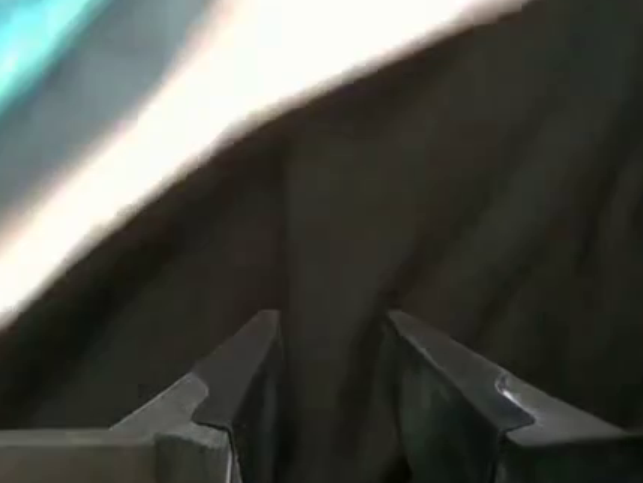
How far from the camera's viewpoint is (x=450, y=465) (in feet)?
0.241

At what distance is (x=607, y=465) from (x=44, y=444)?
0.150ft

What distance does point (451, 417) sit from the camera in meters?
0.072

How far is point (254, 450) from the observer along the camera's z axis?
0.072 meters

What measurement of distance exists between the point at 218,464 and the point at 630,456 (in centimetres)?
3.8

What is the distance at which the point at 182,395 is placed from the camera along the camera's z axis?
0.216ft

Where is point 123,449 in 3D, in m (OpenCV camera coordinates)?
(-0.014, 0.015, 0.034)

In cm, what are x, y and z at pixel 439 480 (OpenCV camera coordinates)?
(1.9, 3.8, 7.8)

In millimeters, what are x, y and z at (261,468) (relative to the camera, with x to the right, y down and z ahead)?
(-10, 38, 80)

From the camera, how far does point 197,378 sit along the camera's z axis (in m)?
0.071

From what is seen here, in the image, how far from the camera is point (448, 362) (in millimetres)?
79

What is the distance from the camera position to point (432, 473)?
8.0 cm

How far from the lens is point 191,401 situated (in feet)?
0.210

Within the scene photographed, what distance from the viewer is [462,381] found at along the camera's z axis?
72 mm
